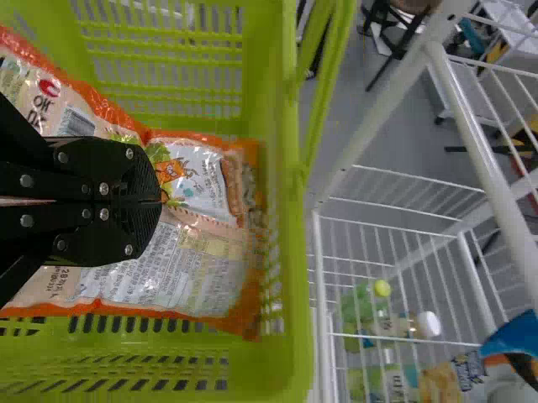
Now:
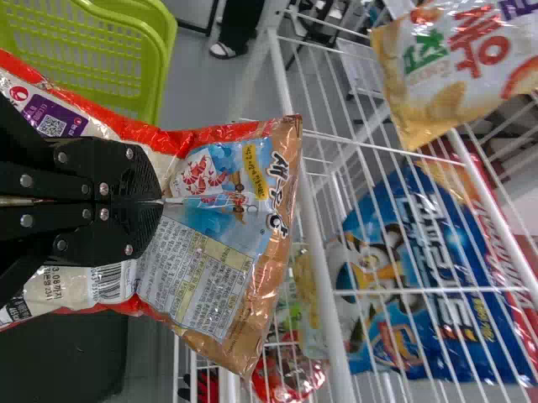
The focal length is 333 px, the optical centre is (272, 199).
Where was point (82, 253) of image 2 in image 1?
on the gripper
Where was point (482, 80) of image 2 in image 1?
out of view
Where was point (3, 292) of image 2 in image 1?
on the gripper
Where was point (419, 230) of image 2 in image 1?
out of view
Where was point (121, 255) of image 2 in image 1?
on the gripper
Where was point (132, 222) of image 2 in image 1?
on the gripper
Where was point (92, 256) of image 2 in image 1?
on the gripper
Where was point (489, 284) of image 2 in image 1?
out of view
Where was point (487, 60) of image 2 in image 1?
out of view
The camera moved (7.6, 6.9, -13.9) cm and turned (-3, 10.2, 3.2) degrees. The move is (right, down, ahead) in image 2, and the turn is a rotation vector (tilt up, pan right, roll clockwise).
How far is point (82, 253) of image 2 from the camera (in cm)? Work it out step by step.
Same point in image 1: it moves with the camera, so can't triangulate
Depth by eye ≈ 12.5 cm
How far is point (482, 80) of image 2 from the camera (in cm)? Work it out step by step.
Same point in image 1: out of view, so can't triangulate
Depth by eye ≈ 33.1 cm
